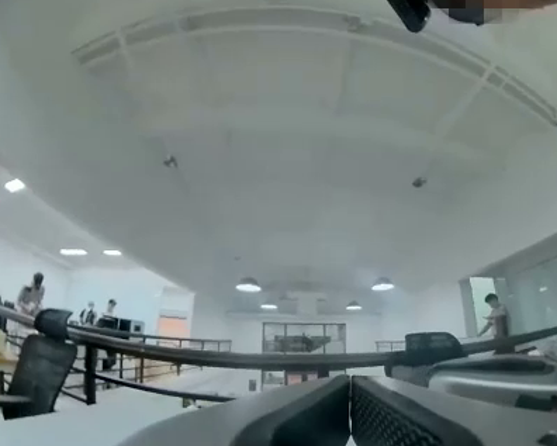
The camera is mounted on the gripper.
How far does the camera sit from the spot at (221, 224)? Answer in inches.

about 191.1 in

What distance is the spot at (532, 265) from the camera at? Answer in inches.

about 95.8 in

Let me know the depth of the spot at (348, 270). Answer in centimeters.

about 567.5 cm

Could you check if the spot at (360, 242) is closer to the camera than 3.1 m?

no

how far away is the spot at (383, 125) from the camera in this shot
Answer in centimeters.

about 246.6 cm

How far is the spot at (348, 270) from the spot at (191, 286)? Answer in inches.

about 158.8 in

